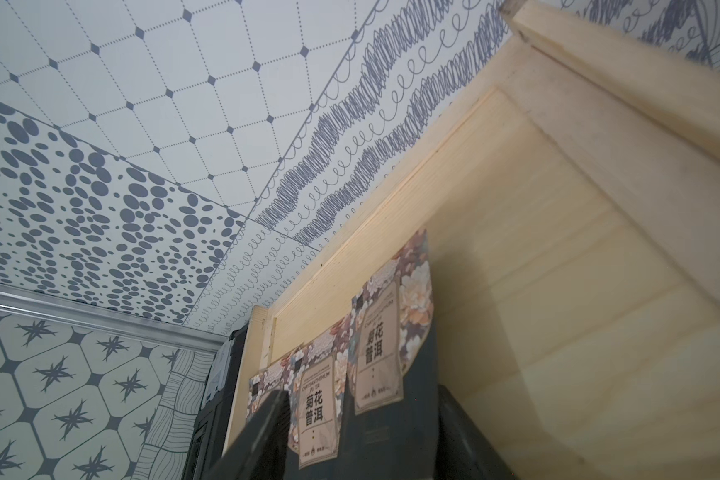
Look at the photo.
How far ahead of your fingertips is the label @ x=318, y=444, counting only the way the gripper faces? 25 mm.
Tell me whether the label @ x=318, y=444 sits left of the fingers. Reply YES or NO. YES.
